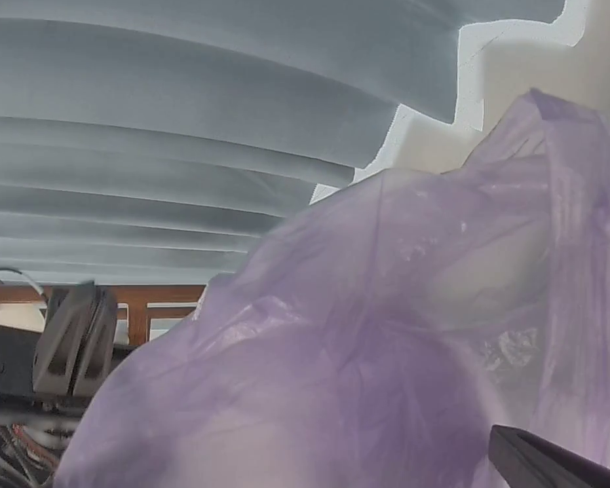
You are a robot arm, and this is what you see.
Query: How far is the point at 147,270 from the point at 216,143 in centimetres? A rough figure will do.
Result: 80 centimeters
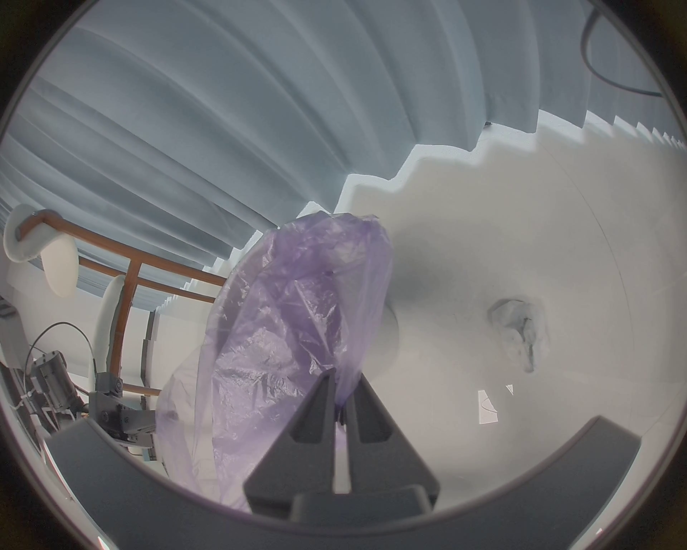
Query: How far is the point at 435,390 from the point at 498,345 in centimetres? A rough figure will do.
Result: 13 centimeters
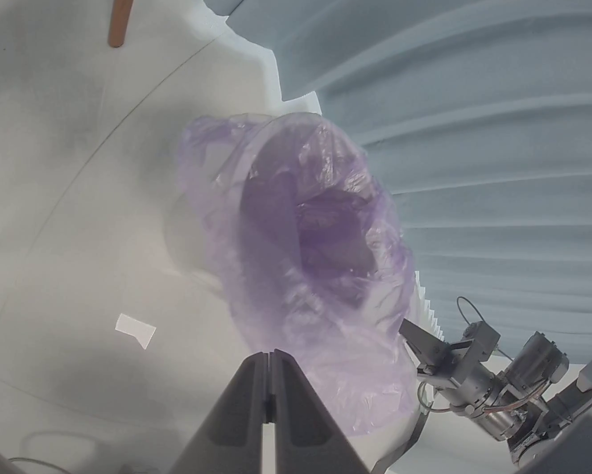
Query: How far is the point at 150,139 from the point at 431,103 in centimetres? A rough figure will do.
Result: 52 centimeters
